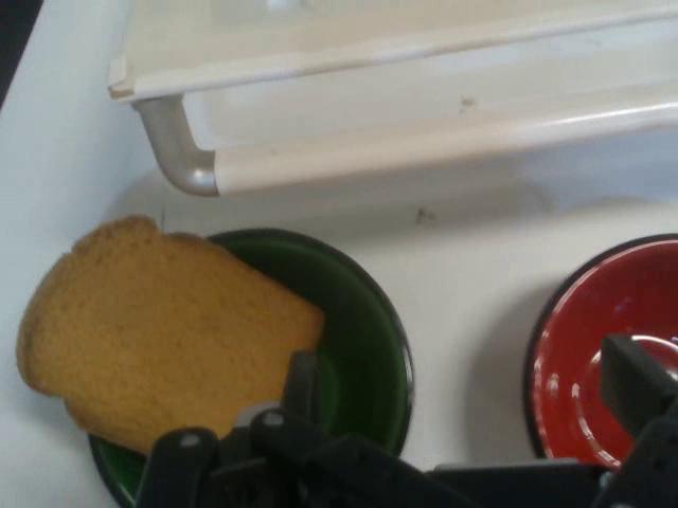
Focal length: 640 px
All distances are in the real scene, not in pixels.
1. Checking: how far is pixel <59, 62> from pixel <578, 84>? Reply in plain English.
Straight line: 330 millimetres.
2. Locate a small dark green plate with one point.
<367, 349>
